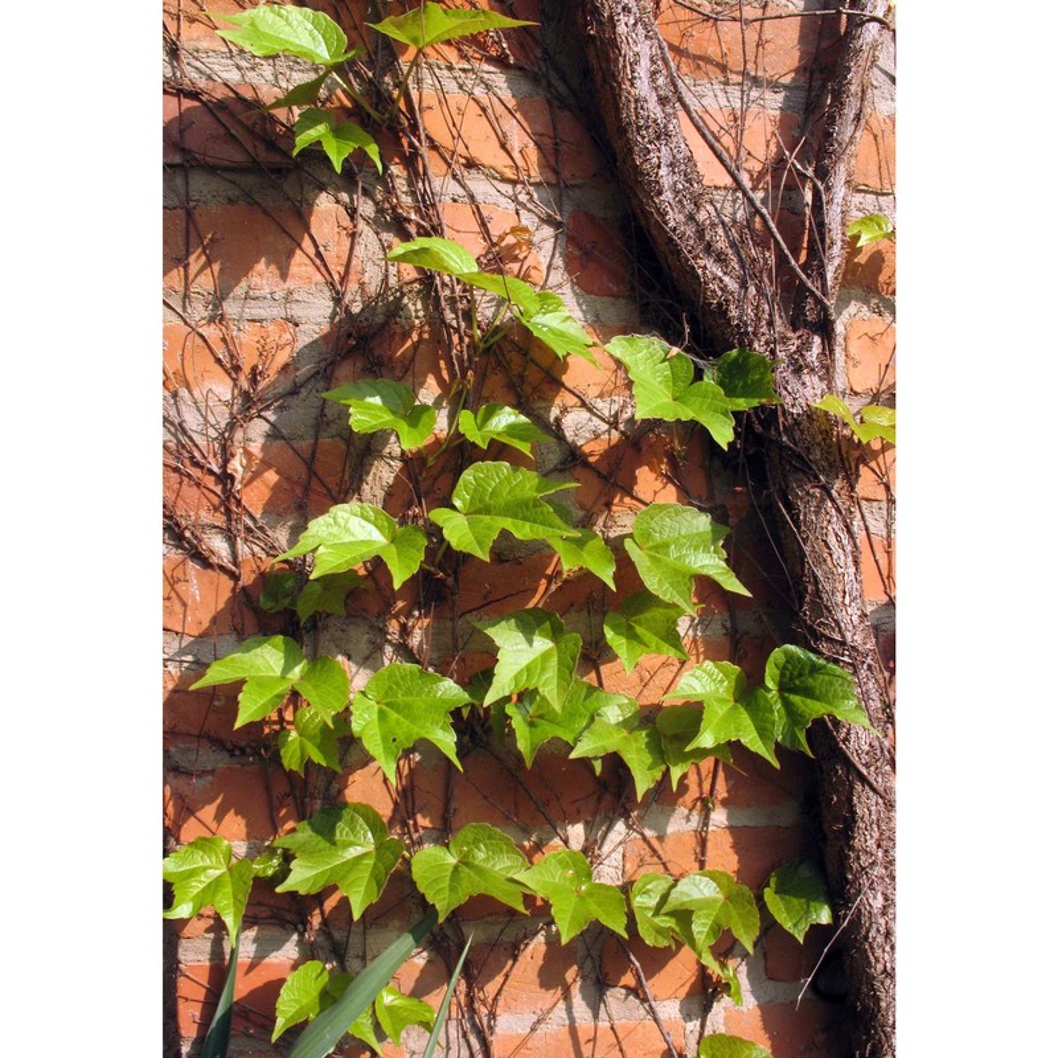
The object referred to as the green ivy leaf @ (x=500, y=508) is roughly 9.8 centimetres long.
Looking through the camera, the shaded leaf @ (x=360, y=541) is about 92.4 centimetres away.
